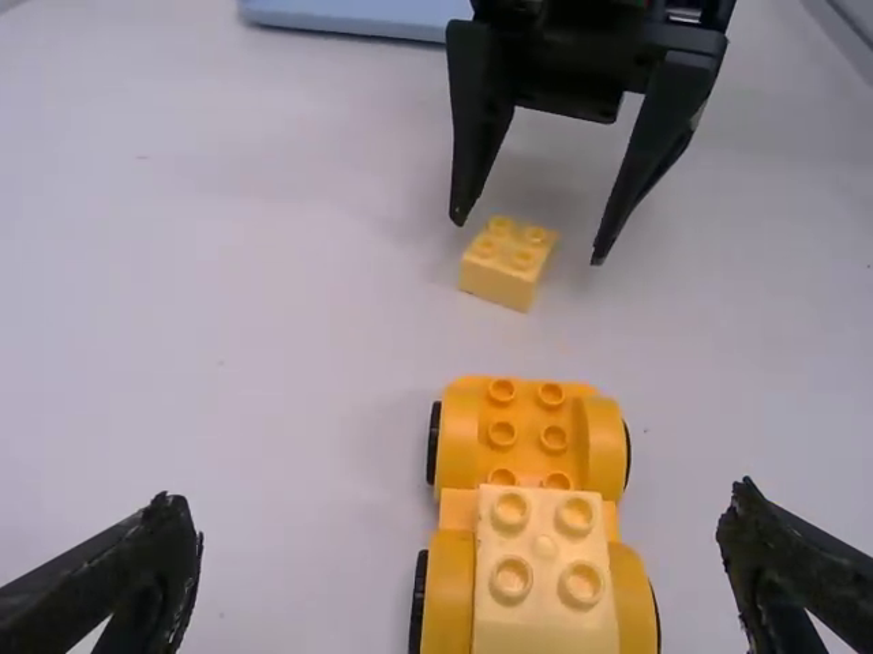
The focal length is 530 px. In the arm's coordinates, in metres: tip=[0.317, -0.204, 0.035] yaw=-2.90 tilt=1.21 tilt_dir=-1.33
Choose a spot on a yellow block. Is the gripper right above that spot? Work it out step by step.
Yellow block: pixel (505, 259)
Where the gripper would land: (452, 596)
Gap right in the image ≈ 0.023 m
Gap up in the image ≈ 0.136 m
Image right, in the arm's axes = (cos(yaw), sin(yaw)) = (cos(-2.90), sin(-2.90)) = (-0.971, -0.239)
Image up, in the arm's axes = (-sin(yaw), cos(yaw)) = (0.239, -0.971)
Move = gap right * image right + gap up * image up = 0.023 * (-0.971, -0.239) + 0.136 * (0.239, -0.971) = (0.010, -0.138) m
Target = tip + move = (0.317, -0.204) + (0.010, -0.138) = (0.327, -0.342) m
Length of the move = sqrt(0.010^2 + (-0.138)^2) = 0.138 m
Lined up (within 0.02 m)? 0.138 >= 0.02, so no
